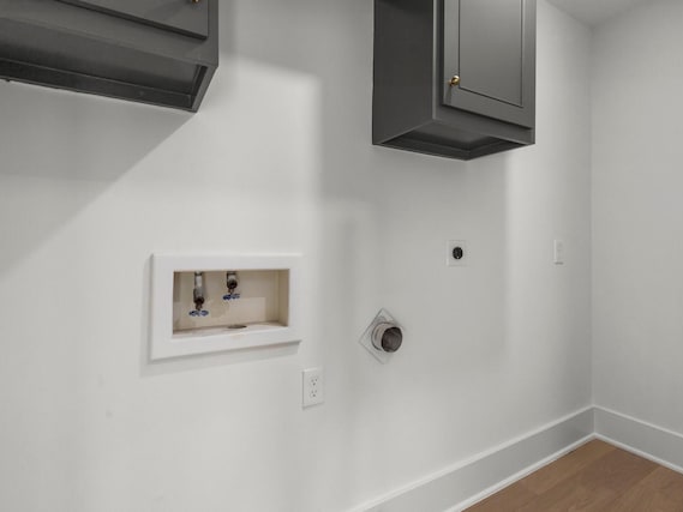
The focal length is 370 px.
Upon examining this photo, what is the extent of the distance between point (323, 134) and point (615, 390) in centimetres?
204

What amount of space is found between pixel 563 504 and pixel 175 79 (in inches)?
78.5

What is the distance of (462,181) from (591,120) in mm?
1163

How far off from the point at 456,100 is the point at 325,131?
1.32 ft

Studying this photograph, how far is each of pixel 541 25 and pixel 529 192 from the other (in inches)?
33.3

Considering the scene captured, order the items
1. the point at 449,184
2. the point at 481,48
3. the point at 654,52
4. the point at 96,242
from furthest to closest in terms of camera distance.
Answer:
the point at 654,52 > the point at 449,184 > the point at 481,48 > the point at 96,242

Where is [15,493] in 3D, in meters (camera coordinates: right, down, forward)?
(-0.69, 0.51, 0.79)

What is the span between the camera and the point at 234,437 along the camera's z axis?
103cm

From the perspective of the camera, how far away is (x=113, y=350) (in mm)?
881

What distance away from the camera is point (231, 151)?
1.02m

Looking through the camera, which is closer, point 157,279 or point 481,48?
point 157,279

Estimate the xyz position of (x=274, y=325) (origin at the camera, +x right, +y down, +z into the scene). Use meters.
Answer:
(-0.20, 0.21, 1.09)

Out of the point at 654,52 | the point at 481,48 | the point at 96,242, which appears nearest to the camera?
the point at 96,242

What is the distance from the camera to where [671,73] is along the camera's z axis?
1750 millimetres

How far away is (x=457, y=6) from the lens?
3.36 ft

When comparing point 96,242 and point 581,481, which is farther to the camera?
point 581,481

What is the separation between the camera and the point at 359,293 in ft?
4.08

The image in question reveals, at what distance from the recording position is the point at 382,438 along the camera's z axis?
4.22 ft

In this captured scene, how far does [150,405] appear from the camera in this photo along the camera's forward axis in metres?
0.92

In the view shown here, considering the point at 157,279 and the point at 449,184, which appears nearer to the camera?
the point at 157,279

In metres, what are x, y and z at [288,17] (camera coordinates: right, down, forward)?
(-0.16, -0.71, 1.10)

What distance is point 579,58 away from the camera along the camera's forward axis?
6.56 ft

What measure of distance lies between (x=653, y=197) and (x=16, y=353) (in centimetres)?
251
